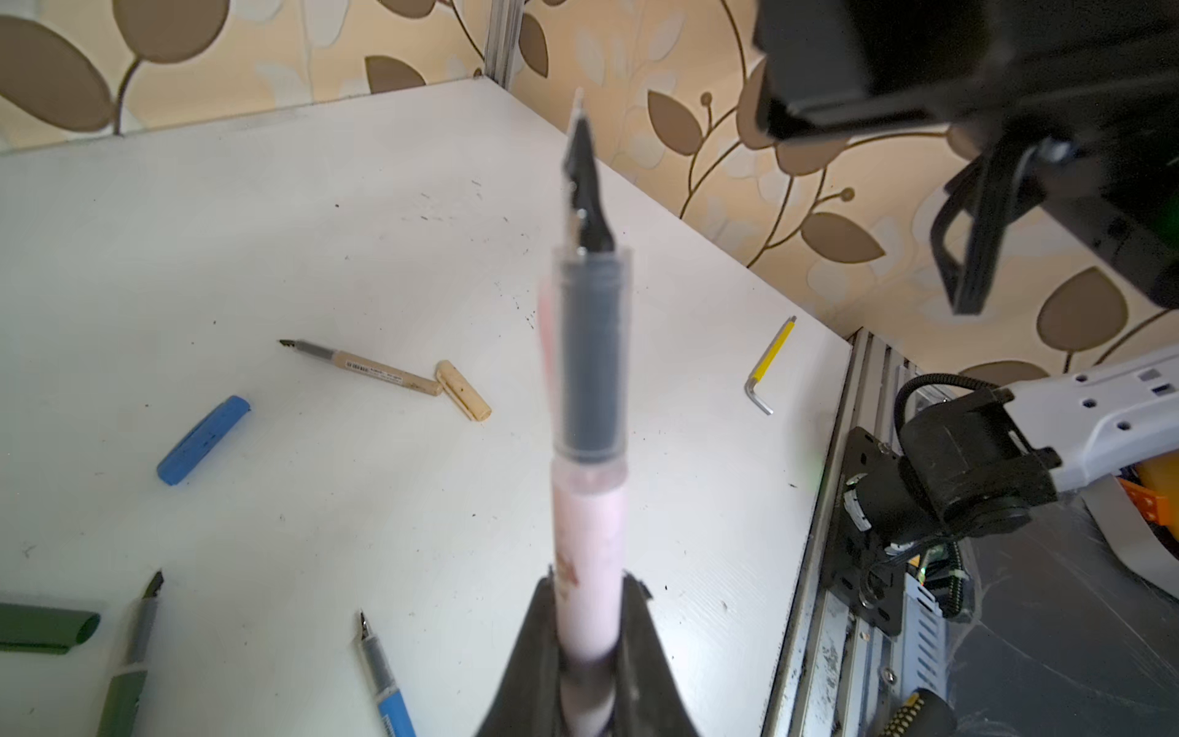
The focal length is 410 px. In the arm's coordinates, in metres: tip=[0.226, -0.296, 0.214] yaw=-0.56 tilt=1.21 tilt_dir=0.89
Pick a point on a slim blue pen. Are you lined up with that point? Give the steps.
Slim blue pen: at (390, 704)
Where the gripper would land, going straight down: (477, 699)
Offset right in the picture ≈ -0.046 m
Offset up in the picture ≈ -0.004 m
Picture right, in the arm's axes = (cos(yaw), sin(yaw)) = (cos(-0.56), sin(-0.56)) = (0.847, -0.531)
Picture up, in the arm's axes = (-sin(yaw), cos(yaw)) = (0.531, 0.847)
Move = offset right × picture right + offset up × picture up = -0.046 × (0.847, -0.531) + (-0.004) × (0.531, 0.847) = (-0.041, 0.021) m
Target = tip + move = (0.226, -0.296) + (-0.041, 0.021) = (0.185, -0.275) m
Length of the move = √((-0.041)² + 0.021²) = 0.046 m
Lined up (within 0.02 m)? 0.046 ≥ 0.02, so no
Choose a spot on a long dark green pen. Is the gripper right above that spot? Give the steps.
Long dark green pen: at (120, 707)
Where the gripper would land, going straight down: (477, 699)
Offset right in the picture ≈ -0.160 m
Offset up in the picture ≈ -0.006 m
Picture right, in the arm's axes = (cos(yaw), sin(yaw)) = (cos(-0.56), sin(-0.56)) = (0.847, -0.531)
Picture up, in the arm's axes = (-sin(yaw), cos(yaw)) = (0.531, 0.847)
Move = offset right × picture right + offset up × picture up = -0.160 × (0.847, -0.531) + (-0.006) × (0.531, 0.847) = (-0.139, 0.080) m
Target = tip + move = (0.226, -0.296) + (-0.139, 0.080) = (0.087, -0.216) m
Length of the move = √((-0.139)² + 0.080²) = 0.160 m
Lined up (within 0.02 m)? 0.160 ≥ 0.02, so no
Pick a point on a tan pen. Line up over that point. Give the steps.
Tan pen: at (346, 359)
Where the gripper would land, going straight down: (477, 699)
Offset right in the picture ≈ -0.135 m
Offset up in the picture ≈ 0.193 m
Picture right, in the arm's axes = (cos(yaw), sin(yaw)) = (cos(-0.56), sin(-0.56)) = (0.847, -0.531)
Picture up, in the arm's axes = (-sin(yaw), cos(yaw)) = (0.531, 0.847)
Move = offset right × picture right + offset up × picture up = -0.135 × (0.847, -0.531) + 0.193 × (0.531, 0.847) = (-0.012, 0.235) m
Target = tip + move = (0.226, -0.296) + (-0.012, 0.235) = (0.214, -0.061) m
Length of the move = √((-0.012)² + 0.235²) = 0.235 m
Lined up before moving (within 0.02 m)? 0.235 ≥ 0.02, so no
